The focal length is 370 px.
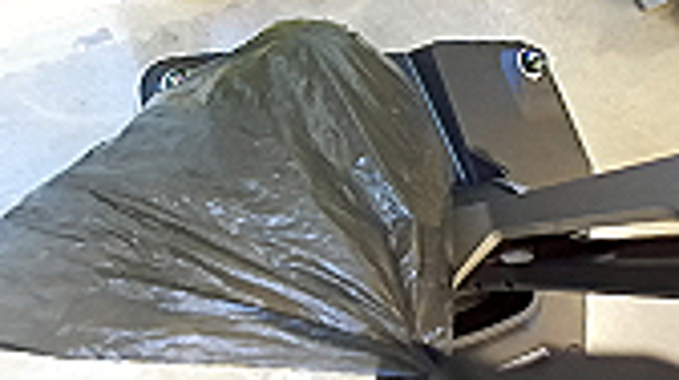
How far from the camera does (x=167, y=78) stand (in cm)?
46.7

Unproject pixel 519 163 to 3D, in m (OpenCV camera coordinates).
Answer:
(0.260, -0.038, 0.528)

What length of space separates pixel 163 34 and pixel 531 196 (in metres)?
0.775

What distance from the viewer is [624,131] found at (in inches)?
48.51

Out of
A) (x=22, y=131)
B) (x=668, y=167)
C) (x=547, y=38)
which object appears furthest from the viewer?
(x=547, y=38)

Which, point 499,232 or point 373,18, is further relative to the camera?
point 373,18

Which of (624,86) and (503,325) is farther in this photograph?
(624,86)

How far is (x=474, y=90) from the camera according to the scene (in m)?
0.554

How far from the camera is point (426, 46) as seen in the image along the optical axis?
1.849ft

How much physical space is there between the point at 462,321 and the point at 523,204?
0.933 feet

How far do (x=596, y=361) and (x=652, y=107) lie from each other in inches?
61.08

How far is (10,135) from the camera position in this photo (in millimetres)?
640

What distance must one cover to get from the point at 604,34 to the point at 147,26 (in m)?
1.445

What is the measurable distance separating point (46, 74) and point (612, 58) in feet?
5.339

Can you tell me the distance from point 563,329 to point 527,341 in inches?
2.53

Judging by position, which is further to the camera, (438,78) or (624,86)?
(624,86)

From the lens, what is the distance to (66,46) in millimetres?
697

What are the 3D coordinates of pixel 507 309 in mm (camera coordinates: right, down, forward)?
(228, 162, 497)

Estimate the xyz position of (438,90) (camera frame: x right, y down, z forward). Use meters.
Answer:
(0.147, -0.148, 0.544)

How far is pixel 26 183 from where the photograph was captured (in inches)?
24.81

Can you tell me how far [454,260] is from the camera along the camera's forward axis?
27.5cm

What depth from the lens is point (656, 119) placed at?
4.261 feet

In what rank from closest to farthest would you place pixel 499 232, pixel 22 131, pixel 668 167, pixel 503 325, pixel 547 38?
pixel 668 167, pixel 499 232, pixel 503 325, pixel 22 131, pixel 547 38
